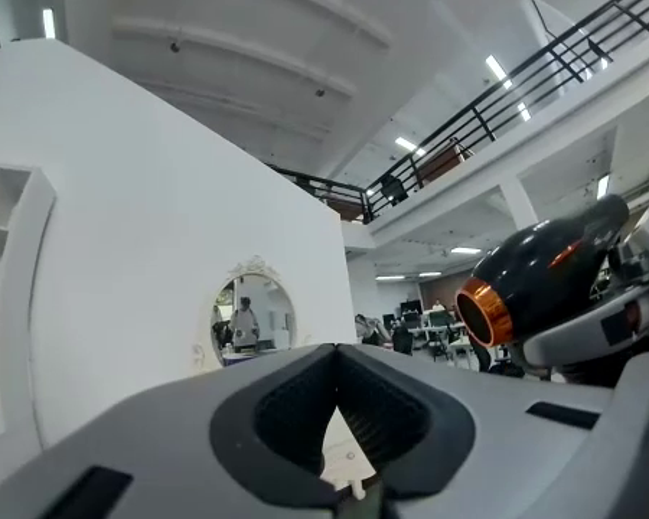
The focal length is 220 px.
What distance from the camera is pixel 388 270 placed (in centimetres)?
567.8

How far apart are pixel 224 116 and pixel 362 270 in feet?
16.420

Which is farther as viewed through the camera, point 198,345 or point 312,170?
point 312,170

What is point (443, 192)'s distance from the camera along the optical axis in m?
2.716

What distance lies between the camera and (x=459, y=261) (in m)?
5.758

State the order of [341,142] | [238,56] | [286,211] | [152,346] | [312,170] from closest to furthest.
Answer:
[152,346]
[286,211]
[238,56]
[341,142]
[312,170]

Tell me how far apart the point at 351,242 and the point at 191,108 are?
488.9 cm

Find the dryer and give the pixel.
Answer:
(545, 265)

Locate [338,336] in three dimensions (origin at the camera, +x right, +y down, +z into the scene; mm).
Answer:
(84, 496, 1367)

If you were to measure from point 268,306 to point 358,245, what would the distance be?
2775 mm

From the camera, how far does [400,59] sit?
3.163 metres

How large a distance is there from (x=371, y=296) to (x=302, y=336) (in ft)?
13.082

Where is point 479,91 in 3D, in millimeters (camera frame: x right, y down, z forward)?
(3550, -3821, 3415)

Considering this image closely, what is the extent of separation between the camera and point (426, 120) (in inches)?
171.90

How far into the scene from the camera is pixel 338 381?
105 mm

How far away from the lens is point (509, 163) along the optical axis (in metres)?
1.833

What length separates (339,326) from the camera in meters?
1.401

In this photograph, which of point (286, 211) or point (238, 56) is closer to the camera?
point (286, 211)
